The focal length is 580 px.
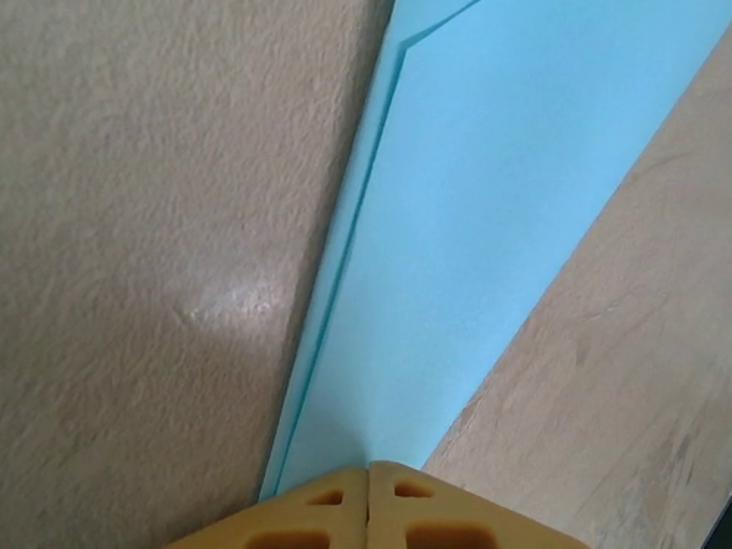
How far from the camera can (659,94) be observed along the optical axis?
125mm

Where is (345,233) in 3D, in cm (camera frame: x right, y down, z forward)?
(-0.3, -0.5, 7.7)

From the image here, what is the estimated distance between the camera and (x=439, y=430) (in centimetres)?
10.4

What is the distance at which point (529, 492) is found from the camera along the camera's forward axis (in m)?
0.139

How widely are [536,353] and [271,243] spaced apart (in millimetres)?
74

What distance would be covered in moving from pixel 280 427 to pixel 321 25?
0.171ft

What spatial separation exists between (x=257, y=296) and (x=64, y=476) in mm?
29

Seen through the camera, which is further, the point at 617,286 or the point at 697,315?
the point at 697,315

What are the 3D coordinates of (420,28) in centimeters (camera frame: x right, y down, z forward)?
(0.7, -3.2, 7.5)

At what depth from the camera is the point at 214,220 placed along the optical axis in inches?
2.56

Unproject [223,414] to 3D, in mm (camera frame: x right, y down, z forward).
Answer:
(-18, 18, 73)

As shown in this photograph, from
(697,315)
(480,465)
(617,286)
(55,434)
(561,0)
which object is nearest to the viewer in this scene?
(55,434)

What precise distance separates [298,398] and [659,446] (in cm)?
17.1

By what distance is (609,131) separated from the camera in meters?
0.115

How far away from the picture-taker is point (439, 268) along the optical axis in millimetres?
90

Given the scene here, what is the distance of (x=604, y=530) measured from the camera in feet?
0.607

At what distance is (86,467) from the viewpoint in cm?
6.2

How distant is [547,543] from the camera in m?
0.065

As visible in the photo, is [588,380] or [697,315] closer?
[588,380]

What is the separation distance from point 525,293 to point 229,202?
0.215 ft

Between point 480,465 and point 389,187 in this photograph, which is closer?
point 389,187

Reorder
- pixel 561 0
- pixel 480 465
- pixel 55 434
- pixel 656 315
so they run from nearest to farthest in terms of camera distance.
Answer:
pixel 55 434 < pixel 561 0 < pixel 480 465 < pixel 656 315

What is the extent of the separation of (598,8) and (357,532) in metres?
0.093
